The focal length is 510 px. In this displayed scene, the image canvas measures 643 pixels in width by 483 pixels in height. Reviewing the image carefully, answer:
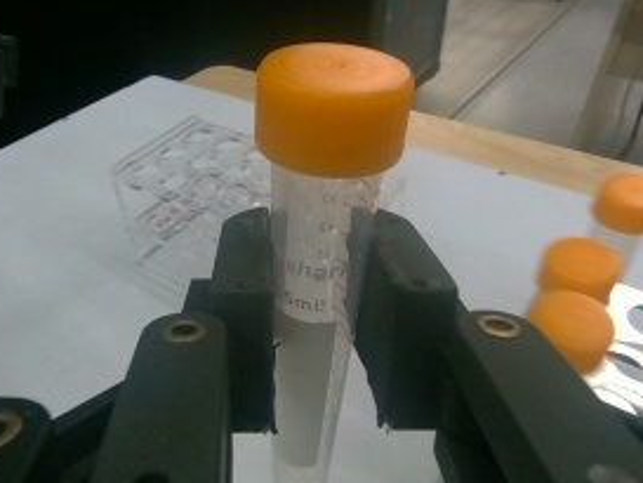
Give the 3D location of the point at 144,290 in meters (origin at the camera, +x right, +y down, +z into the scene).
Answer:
(-0.114, 0.032, 0.320)

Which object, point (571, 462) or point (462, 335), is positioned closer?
point (571, 462)

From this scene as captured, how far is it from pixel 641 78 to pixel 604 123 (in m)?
0.182

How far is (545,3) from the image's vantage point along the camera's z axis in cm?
300.3

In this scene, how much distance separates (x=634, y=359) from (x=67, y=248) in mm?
336

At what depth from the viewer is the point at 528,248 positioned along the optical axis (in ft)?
1.150

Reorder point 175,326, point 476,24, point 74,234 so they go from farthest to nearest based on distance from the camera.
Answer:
point 476,24
point 74,234
point 175,326

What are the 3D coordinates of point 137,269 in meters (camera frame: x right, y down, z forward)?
(-0.124, 0.019, 0.335)

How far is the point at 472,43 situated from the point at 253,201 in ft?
8.378

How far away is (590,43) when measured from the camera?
2.512 m

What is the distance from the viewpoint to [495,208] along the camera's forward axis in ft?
1.257

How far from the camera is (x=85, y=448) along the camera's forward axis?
6.1cm

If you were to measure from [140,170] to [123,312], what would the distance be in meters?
0.087

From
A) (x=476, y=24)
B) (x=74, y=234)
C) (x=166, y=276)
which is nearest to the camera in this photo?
(x=166, y=276)

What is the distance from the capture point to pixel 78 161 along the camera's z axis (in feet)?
1.450

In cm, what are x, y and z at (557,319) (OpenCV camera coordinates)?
(5.9, 2.0, 13.4)

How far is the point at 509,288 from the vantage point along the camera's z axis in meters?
0.323

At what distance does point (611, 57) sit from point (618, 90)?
0.089m

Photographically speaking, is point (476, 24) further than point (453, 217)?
Yes

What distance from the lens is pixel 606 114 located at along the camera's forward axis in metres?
1.483

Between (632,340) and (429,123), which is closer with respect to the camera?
(632,340)

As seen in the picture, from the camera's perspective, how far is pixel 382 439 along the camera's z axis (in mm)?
245

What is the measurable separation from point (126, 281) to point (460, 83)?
2.095 m
